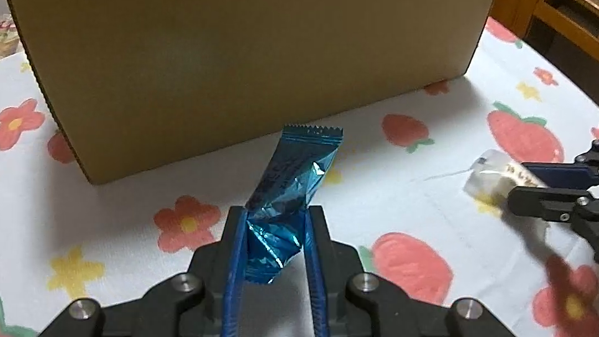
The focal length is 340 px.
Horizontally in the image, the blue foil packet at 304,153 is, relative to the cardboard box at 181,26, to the right.
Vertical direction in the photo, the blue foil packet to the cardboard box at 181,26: up.
